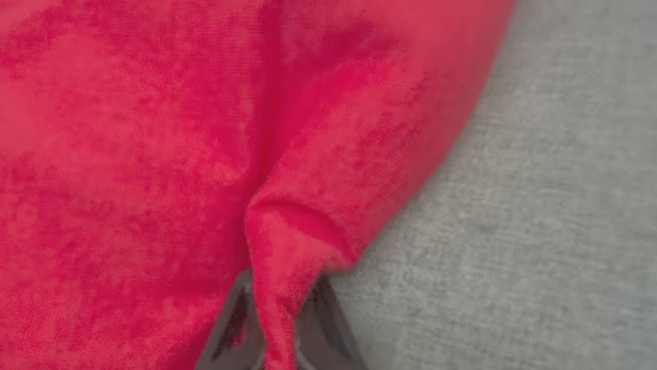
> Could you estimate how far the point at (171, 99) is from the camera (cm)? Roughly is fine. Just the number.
11
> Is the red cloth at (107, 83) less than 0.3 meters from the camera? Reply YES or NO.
YES.
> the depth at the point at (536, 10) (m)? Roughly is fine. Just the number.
0.11
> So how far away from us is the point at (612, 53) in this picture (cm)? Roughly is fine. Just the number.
10
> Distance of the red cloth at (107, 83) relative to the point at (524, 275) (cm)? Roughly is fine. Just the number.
9
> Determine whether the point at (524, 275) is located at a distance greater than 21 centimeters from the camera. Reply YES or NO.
NO.
